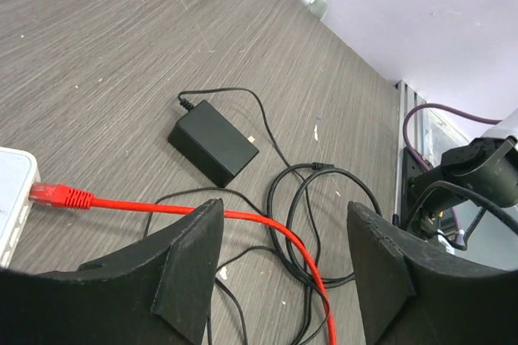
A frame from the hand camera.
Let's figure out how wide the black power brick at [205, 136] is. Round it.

0.07 meters.

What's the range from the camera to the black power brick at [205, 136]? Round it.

0.29 meters.

